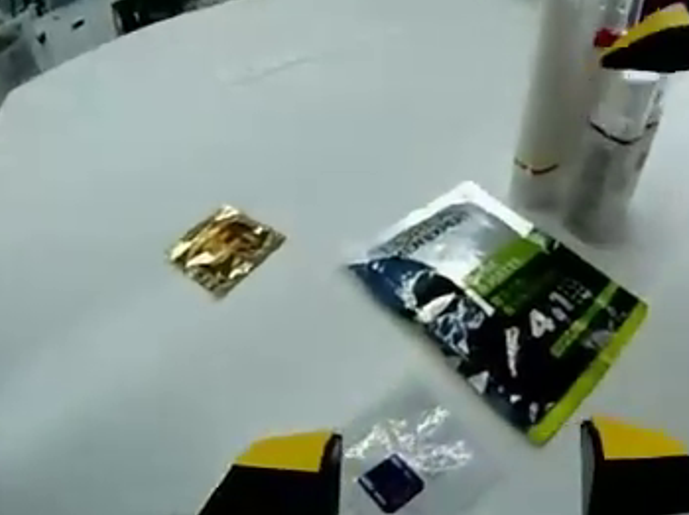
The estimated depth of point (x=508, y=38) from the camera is 57.8 centimetres.
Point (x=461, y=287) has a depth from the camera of 23.4 centimetres.
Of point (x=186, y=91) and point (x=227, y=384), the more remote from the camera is point (x=186, y=91).
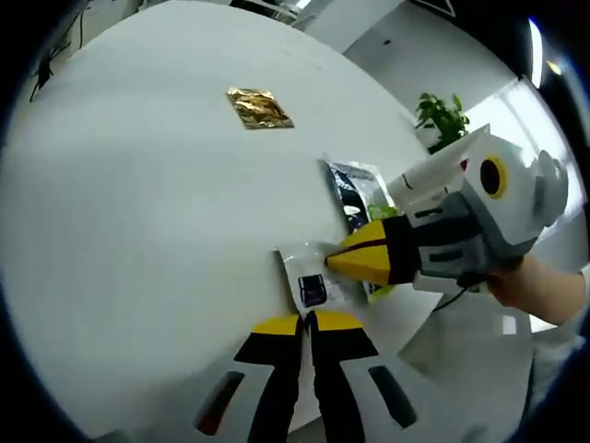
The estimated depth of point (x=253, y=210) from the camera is 13.6 centimetres.
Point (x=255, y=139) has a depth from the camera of 16.4 centimetres.
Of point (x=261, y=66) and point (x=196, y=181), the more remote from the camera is point (x=261, y=66).
